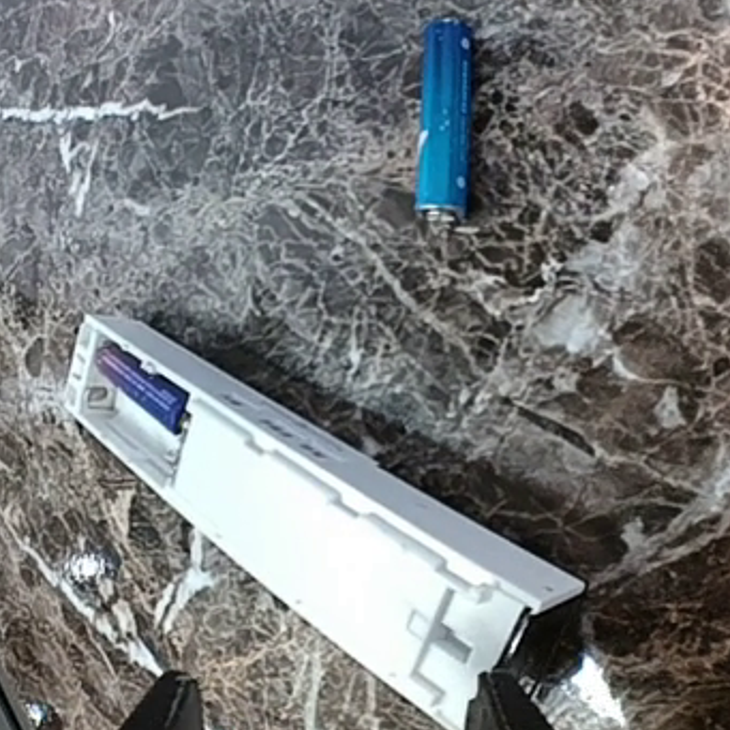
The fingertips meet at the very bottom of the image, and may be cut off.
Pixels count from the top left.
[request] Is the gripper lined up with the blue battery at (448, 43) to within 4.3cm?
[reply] No.
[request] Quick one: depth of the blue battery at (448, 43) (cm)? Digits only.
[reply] 14.3
